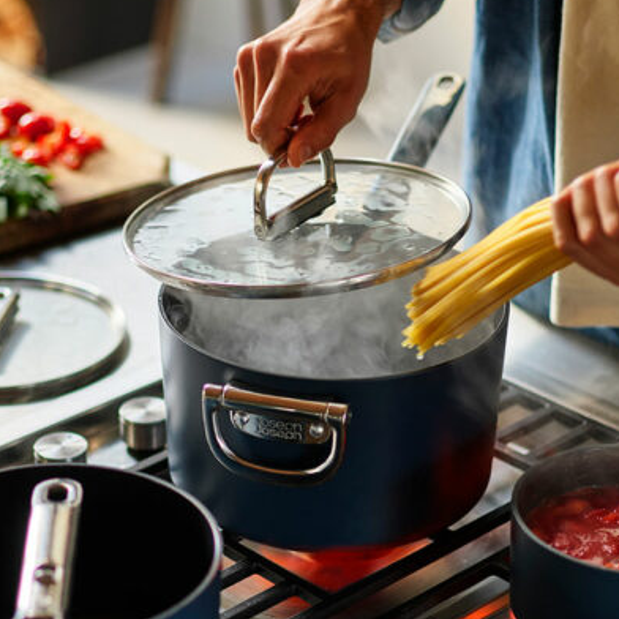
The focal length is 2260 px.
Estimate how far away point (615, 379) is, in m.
1.773
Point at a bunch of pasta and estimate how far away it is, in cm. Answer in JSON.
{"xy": [539, 255], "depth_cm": 137.1}
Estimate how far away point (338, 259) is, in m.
1.491
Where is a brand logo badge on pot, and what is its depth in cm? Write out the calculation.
Location: (278, 428)
Edges: (229, 420), (326, 435)
Apparent span = sqrt((326 - 229)^2 + (435 - 420)^2) = 98 px
True span: about 6.1 cm
Distance from the camera = focal length * true span / apparent span = 2260 * 6.1 / 98 = 140.7 cm
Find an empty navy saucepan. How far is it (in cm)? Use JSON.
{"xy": [105, 610], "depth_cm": 141.8}
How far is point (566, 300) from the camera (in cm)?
178.3
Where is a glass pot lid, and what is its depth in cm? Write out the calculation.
Location: (310, 250)
Edges: (123, 240), (468, 212)
Apparent span = sqrt((468 - 123)^2 + (240 - 212)^2) = 346 px
True span: about 23.4 cm
Distance from the camera = focal length * true span / apparent span = 2260 * 23.4 / 346 = 152.8 cm
